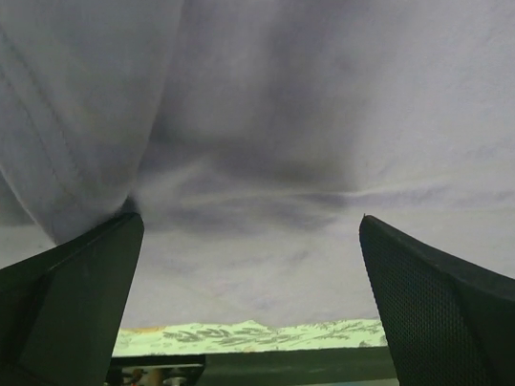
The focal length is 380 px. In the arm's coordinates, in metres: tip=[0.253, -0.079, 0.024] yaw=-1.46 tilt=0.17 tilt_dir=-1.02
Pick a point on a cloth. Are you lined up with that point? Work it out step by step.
Cloth: pixel (270, 94)
Where the gripper would land: (244, 201)
Error right in the image ≈ 0.009 m
Error up in the image ≈ 0.053 m
Image right, in the arm's axes = (cos(yaw), sin(yaw)) = (cos(-1.46), sin(-1.46)) = (0.111, -0.994)
Image up, in the arm's axes = (-sin(yaw), cos(yaw)) = (0.994, 0.111)
Move = error right * image right + error up * image up = 0.009 * (0.111, -0.994) + 0.053 * (0.994, 0.111) = (0.054, -0.003) m
Target = tip + move = (0.253, -0.079) + (0.054, -0.003) = (0.307, -0.082) m
Length of the move = sqrt(0.054^2 + (-0.003)^2) = 0.054 m
Lined up (within 0.02 m)? 0.054 >= 0.02, so no
